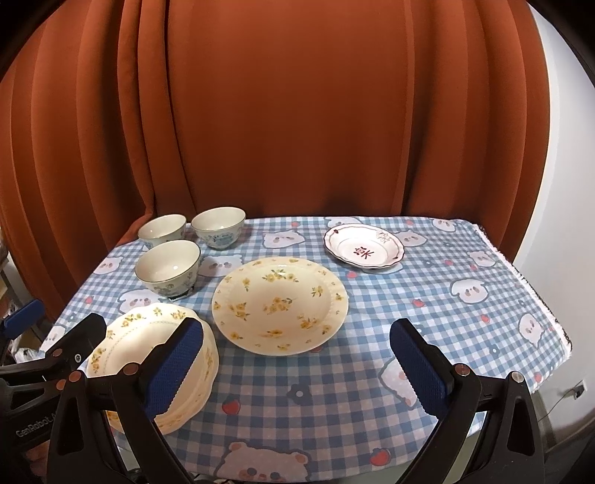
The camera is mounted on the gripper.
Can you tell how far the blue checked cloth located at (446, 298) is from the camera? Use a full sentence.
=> The distance from the camera to the blue checked cloth located at (446, 298) is 36.5 centimetres.
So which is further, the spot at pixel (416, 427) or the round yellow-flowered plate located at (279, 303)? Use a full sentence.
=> Of the spot at pixel (416, 427) and the round yellow-flowered plate located at (279, 303), the one with the larger depth is the round yellow-flowered plate located at (279, 303).
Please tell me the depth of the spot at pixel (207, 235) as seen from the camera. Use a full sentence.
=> The z-distance from the camera to the spot at pixel (207, 235) is 44.1 centimetres.
